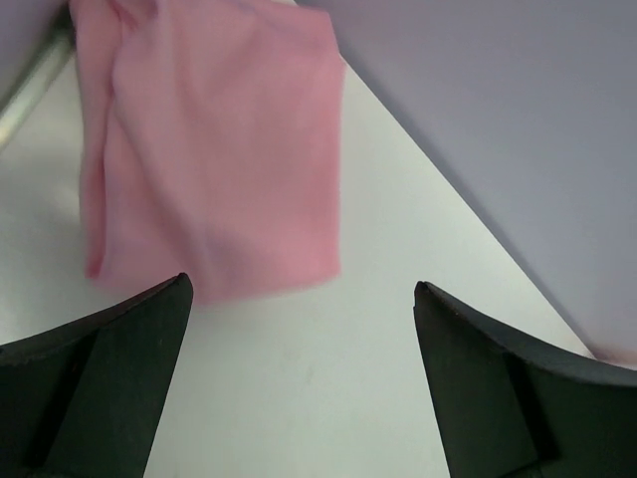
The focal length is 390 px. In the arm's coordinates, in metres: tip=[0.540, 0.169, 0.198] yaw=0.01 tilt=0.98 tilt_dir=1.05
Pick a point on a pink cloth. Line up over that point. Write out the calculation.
Pink cloth: at (211, 97)
Where the gripper would land: (178, 251)
Gap right in the picture ≈ 0.022 m
Gap up in the picture ≈ 0.107 m
Picture right, in the arm's axes = (cos(yaw), sin(yaw)) = (cos(0.01), sin(0.01)) = (1.000, 0.010)
Picture up, in the arm's axes = (-sin(yaw), cos(yaw)) = (-0.010, 1.000)
Move = gap right × picture right + gap up × picture up = 0.022 × (1.000, 0.010) + 0.107 × (-0.010, 1.000) = (0.021, 0.107) m
New position = tip + move = (0.540, 0.169) + (0.021, 0.107) = (0.561, 0.276) m
Length of the move = √(0.021² + 0.107²) = 0.109 m
Lined up to begin with (within 0.02 m)? 0.109 ≥ 0.02, so no
